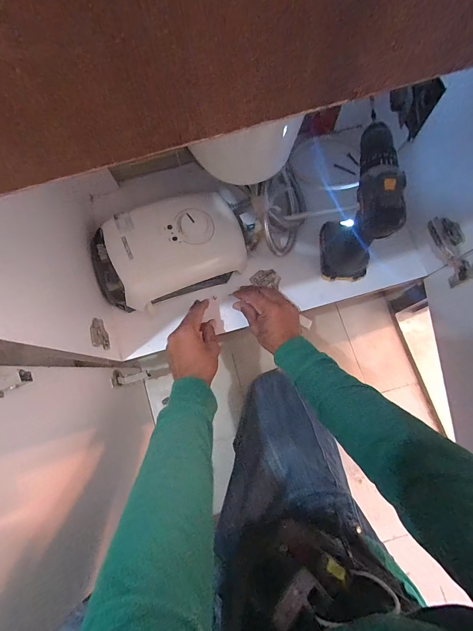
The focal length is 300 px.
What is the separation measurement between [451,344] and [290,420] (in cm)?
31.0

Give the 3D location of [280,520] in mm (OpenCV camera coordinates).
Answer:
(63, 295, 435)

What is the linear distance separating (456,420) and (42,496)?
650 millimetres

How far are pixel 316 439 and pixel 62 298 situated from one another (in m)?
0.52

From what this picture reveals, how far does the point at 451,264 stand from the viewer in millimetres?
500

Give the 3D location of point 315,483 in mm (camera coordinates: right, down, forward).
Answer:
(120, 255, 459)

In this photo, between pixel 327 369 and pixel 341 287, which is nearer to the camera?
pixel 327 369

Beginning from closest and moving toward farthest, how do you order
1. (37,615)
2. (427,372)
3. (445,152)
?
(37,615)
(445,152)
(427,372)

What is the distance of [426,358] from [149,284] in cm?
66.7

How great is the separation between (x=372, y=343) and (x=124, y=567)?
69.8 centimetres

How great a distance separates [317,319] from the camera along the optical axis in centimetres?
78.1

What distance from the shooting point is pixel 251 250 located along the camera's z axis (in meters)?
0.58

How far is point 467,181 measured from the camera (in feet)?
1.56

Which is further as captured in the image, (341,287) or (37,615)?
(341,287)

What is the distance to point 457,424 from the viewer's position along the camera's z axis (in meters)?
0.52

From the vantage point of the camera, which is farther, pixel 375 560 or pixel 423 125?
pixel 423 125

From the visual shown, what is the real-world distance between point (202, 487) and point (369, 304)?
638 millimetres

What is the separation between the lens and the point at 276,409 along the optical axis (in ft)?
1.89

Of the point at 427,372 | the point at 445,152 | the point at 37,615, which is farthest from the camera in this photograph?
the point at 427,372

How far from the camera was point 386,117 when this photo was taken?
547 mm

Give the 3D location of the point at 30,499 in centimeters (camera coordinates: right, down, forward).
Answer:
(-25.8, 23.0, 37.8)

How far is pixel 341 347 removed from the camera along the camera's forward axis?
76.6 centimetres

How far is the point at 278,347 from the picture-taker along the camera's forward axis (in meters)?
0.50
